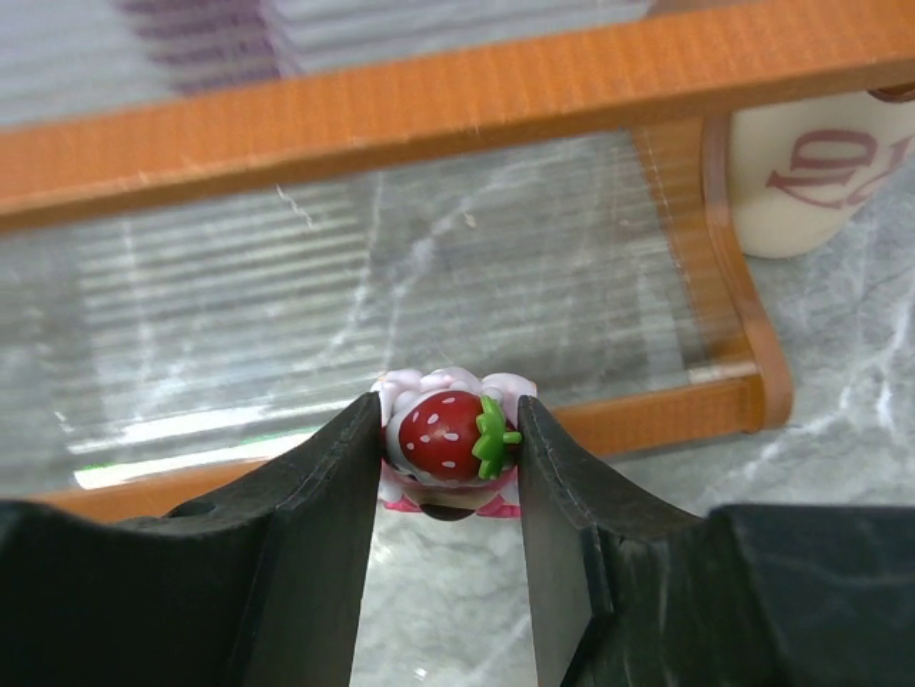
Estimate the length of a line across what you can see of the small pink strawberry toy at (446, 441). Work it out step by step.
Real span ≈ 4.0 cm
Endpoints: (437, 519), (456, 368)
Apparent span = √((456 - 437)² + (519 - 368)²) = 152 px
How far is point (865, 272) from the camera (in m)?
0.261
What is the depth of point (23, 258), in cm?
29.6
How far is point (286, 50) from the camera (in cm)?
28.5
